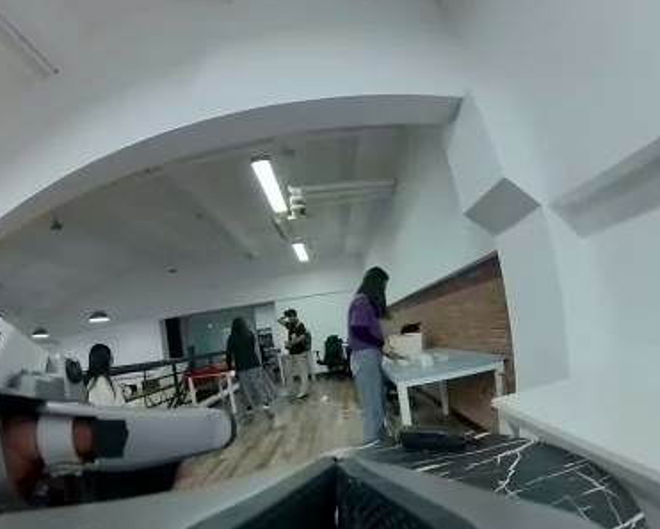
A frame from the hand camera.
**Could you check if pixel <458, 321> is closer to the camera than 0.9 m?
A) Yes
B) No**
B

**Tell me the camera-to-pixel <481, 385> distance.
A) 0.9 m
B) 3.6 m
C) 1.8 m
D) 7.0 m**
C

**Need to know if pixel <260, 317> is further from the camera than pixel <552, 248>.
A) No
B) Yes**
B

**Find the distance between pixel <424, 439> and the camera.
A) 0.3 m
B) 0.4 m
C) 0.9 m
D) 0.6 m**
D

